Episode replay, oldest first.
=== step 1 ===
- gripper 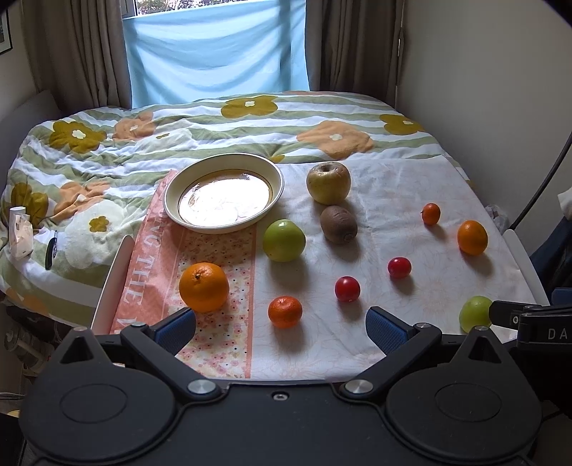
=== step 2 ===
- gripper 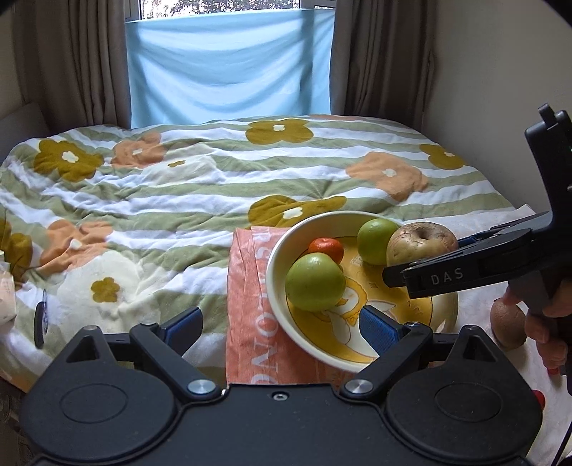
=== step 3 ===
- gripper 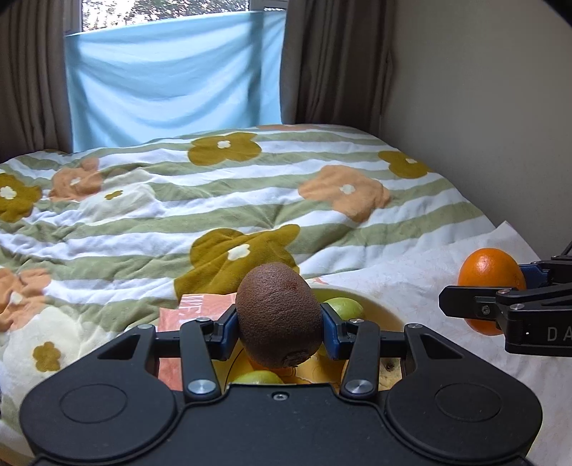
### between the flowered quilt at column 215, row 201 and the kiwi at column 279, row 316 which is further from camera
the flowered quilt

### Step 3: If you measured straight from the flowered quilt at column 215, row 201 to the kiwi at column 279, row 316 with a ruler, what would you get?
647 mm

